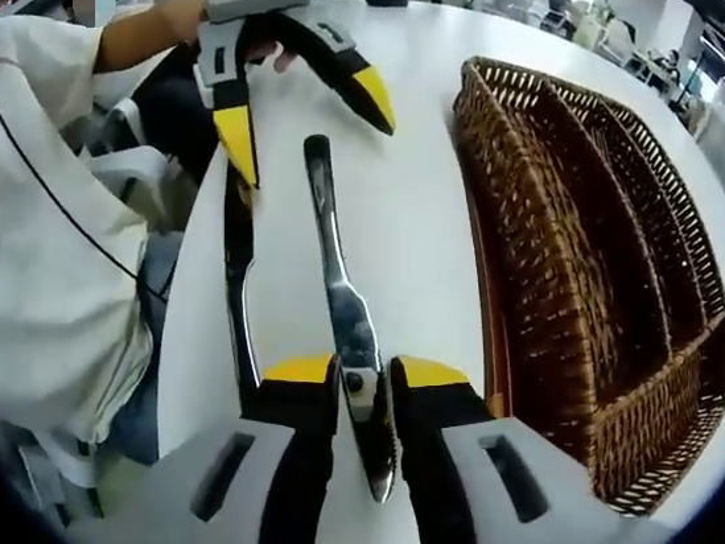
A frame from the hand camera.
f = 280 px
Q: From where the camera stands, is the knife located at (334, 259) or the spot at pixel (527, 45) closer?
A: the knife located at (334, 259)
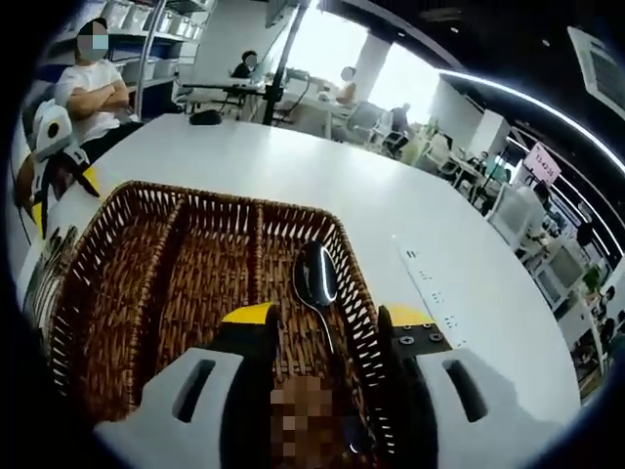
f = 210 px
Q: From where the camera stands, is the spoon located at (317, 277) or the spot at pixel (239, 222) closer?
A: the spoon located at (317, 277)
